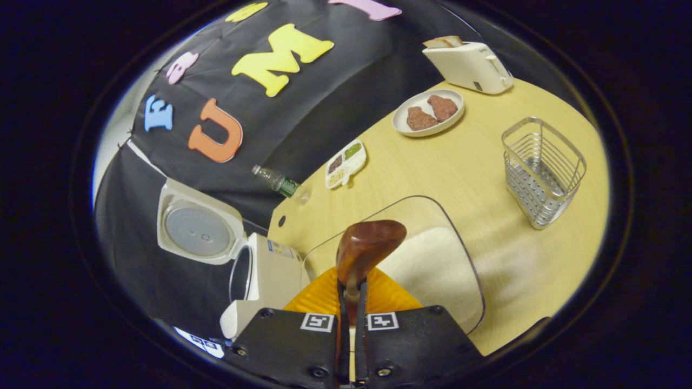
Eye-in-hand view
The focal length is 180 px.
Quick sanity check: the spoon near (367, 248) more than 0.19 m out from the camera?
No.
please estimate depth for pixel (332, 100)
Measure in metres.
0.549 m.
Depth to pixel (379, 292), please. Measure in metres.
0.095 m.
Need the farther of pixel (408, 85) and pixel (272, 255) from the camera.
Pixel (408, 85).
I need to know: is pixel (266, 111) nearer the camera than pixel (415, 229) is?
No.
dist pixel (408, 85) to the spoon near (367, 248), in metres?
0.704 m.
